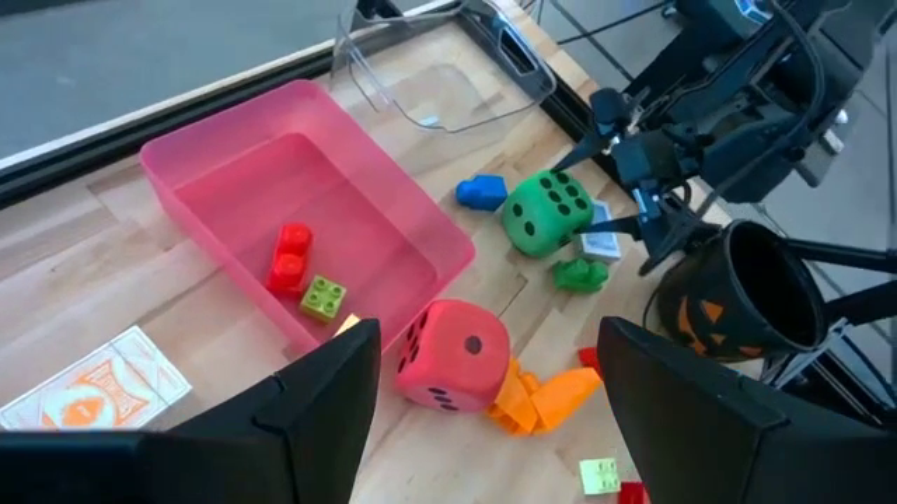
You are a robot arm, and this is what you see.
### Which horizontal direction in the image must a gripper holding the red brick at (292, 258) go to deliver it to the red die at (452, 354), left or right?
Right

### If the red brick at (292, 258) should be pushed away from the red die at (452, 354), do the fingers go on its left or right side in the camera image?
Right

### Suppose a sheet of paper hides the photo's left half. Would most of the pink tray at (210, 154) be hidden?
Yes

